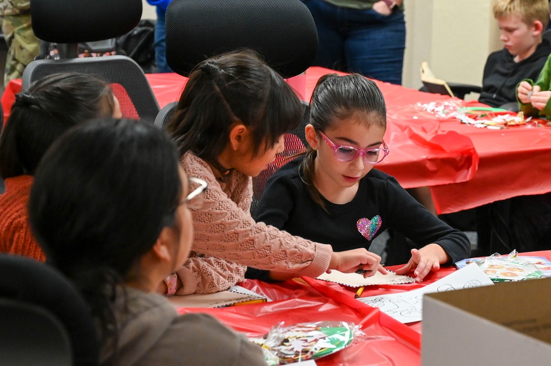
Tell me the distance between the yellow pencil near (x=250, y=302) and the white sketch paper near (x=415, y=297). Reply in plain English. Looks like 0.3 m.
